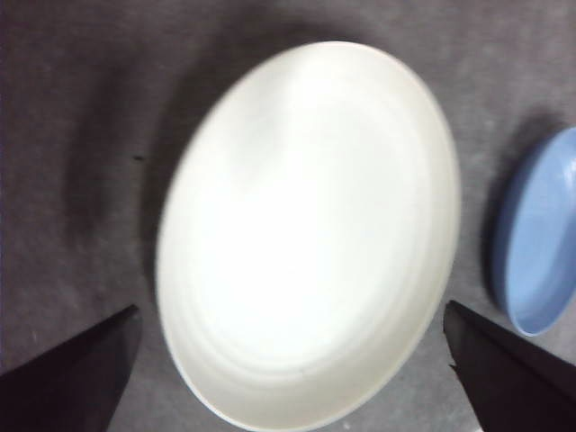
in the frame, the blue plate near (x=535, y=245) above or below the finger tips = above
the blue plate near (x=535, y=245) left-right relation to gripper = right
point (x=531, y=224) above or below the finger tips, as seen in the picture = above
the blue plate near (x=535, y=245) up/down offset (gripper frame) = down by 9.9 cm
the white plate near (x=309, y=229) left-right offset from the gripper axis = right by 0.7 cm
